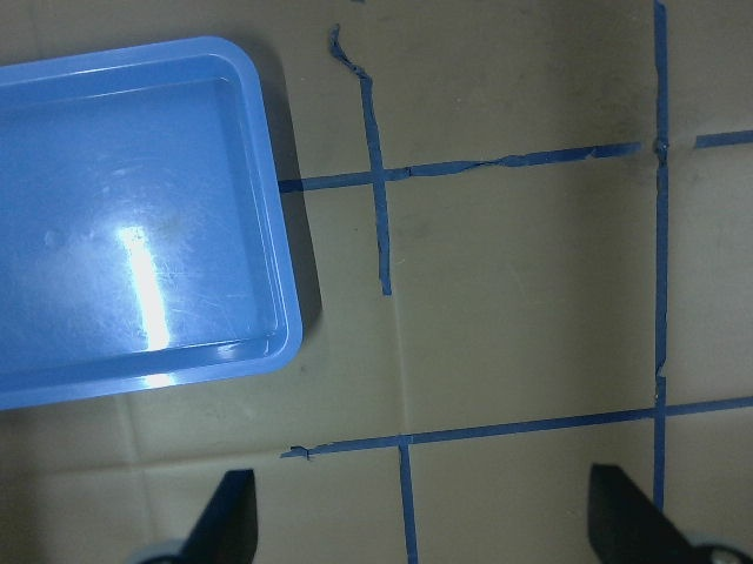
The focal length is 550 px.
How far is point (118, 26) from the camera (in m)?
0.429
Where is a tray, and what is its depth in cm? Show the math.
Position in the image: (147, 273)
Opposite edges: (107, 51), (153, 386)
Span in pixels = √((153 - 107)² + (386 - 51)²) = 338 px
Physical span ≈ 26.5 cm
Depth = focal length · physical span / span in pixels = 550 · 26.5 / 338 = 43.1 cm
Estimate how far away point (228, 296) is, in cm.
47.4
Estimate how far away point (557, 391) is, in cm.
50.1
